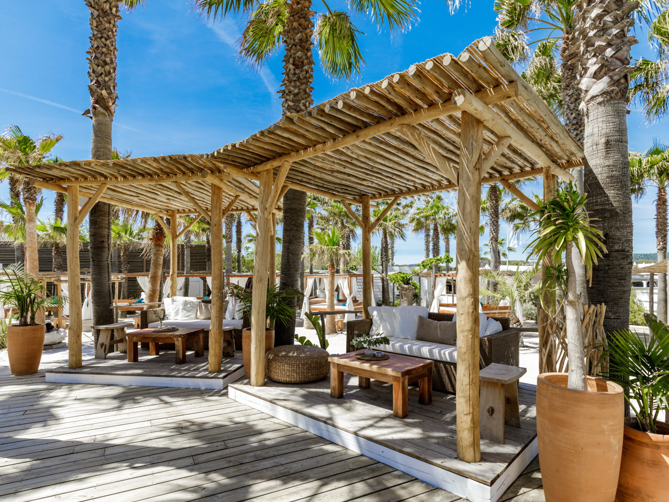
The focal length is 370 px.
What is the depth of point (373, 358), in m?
4.133
